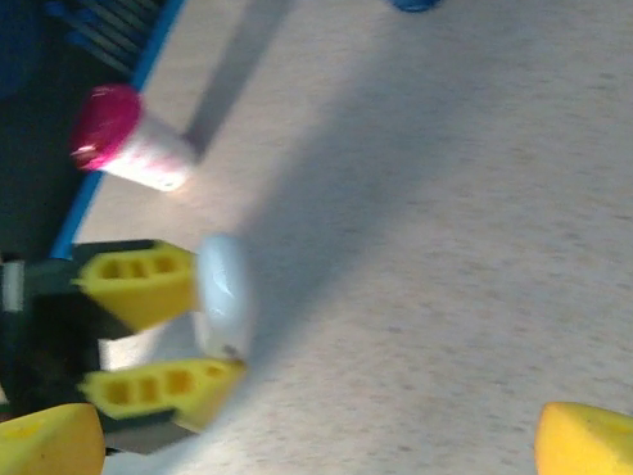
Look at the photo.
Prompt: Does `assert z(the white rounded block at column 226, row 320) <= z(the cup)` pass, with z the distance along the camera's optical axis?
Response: yes

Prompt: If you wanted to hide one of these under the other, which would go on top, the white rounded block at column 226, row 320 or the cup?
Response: the cup

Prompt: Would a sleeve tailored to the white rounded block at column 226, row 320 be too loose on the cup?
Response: no

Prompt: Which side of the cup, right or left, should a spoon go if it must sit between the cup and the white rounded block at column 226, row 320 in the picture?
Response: right

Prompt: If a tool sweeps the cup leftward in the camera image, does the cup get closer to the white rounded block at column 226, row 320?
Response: no

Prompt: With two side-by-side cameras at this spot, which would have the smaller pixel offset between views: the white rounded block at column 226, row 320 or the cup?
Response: the cup

